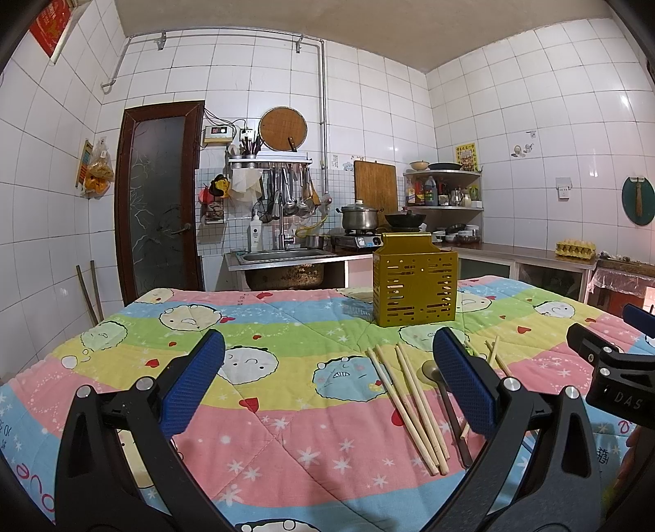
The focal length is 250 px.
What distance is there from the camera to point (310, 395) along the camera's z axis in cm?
24.9

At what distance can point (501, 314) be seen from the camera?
0.396 metres

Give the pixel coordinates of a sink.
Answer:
[287, 256]

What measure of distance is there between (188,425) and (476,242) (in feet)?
7.552

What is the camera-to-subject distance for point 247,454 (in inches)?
6.24

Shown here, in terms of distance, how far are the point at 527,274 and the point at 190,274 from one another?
87.35 inches

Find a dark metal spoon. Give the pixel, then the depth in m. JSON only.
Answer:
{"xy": [444, 399], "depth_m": 0.216}

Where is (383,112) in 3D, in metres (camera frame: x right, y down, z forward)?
(0.522, -1.376, 2.029)

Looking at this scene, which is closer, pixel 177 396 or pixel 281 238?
pixel 177 396

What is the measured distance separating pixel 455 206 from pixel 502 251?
2.373 ft

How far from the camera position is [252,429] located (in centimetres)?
18.9

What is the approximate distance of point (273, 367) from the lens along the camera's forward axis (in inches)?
11.93

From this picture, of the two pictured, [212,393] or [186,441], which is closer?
[186,441]

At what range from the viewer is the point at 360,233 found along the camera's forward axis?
162.1 cm

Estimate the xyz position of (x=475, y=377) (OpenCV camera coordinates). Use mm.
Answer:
(51, 40, 70)

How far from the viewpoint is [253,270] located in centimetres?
127.0

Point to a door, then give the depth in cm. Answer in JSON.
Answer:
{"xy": [160, 197], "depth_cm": 141.5}

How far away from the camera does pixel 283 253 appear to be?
1.537 meters

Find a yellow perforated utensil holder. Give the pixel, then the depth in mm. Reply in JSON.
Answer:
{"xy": [414, 281], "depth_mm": 422}

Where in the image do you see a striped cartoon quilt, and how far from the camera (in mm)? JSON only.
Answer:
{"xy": [262, 327], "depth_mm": 425}

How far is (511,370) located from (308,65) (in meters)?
2.331

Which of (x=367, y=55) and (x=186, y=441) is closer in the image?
(x=186, y=441)
